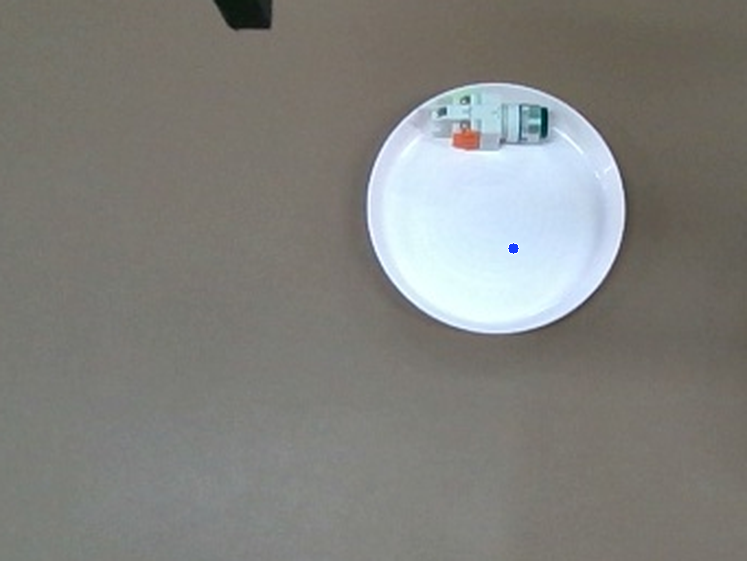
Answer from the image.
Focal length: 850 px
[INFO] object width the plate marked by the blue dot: 18.6 cm
